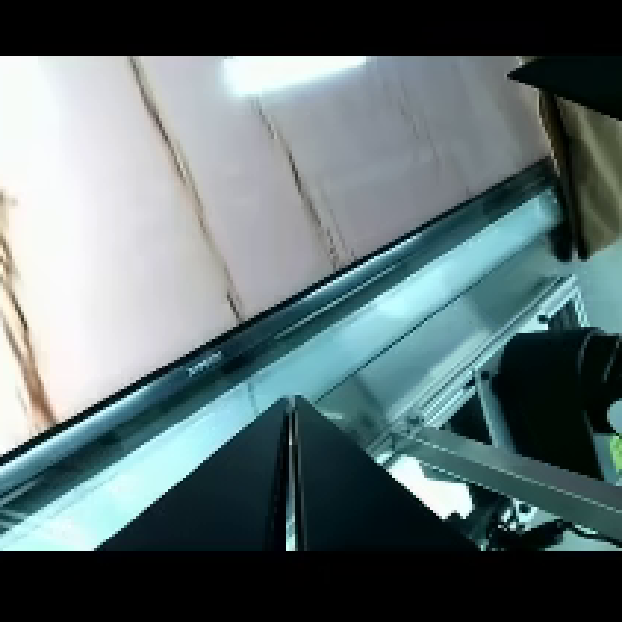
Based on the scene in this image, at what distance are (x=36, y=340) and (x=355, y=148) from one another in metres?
0.294

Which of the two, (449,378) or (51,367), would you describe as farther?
(449,378)

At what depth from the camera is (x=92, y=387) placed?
370 millimetres

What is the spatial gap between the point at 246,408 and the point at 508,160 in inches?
16.81

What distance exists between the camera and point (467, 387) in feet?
1.956

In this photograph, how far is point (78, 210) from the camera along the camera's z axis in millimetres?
367

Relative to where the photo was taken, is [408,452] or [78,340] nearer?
[78,340]

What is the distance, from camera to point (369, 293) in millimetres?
547

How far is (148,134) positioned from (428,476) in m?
0.330

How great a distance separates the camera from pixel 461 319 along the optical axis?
64.0 centimetres

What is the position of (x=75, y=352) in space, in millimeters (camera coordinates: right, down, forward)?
(-122, 21, 363)

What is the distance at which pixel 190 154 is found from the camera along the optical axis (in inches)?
16.63

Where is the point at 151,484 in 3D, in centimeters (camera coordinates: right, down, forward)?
(-8.8, 9.7, 39.0)

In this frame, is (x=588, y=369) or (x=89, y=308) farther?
(x=588, y=369)

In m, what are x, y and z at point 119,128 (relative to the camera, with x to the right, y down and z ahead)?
(-0.106, -0.101, 0.387)

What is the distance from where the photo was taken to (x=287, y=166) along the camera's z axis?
487mm

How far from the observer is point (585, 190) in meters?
0.818

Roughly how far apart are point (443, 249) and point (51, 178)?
36.9 centimetres

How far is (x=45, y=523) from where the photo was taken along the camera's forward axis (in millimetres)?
343

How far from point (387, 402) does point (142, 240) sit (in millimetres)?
240

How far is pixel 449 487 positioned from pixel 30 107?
0.419 m
